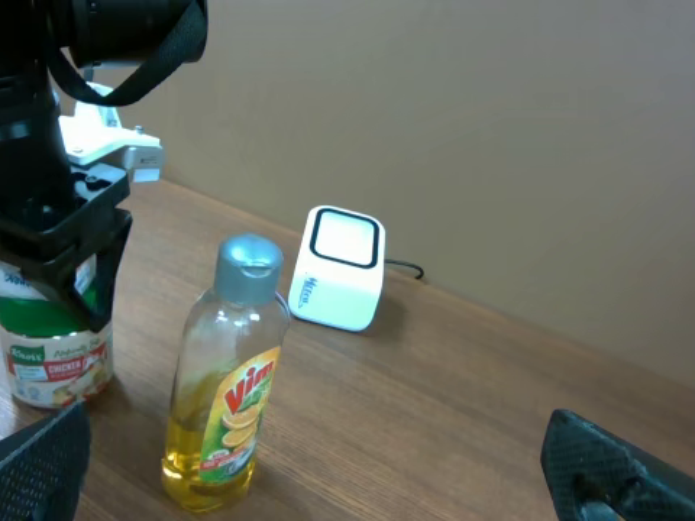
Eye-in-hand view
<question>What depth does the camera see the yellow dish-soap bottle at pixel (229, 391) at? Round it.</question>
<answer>0.23 meters</answer>
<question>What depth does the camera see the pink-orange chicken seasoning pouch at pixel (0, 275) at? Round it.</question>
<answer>0.24 meters</answer>
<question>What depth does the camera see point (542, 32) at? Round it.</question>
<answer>0.51 meters</answer>
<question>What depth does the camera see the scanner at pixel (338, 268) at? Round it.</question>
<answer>0.47 meters</answer>
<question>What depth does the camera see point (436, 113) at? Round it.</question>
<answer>0.57 meters</answer>
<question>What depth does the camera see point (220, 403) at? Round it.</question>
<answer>0.23 meters</answer>
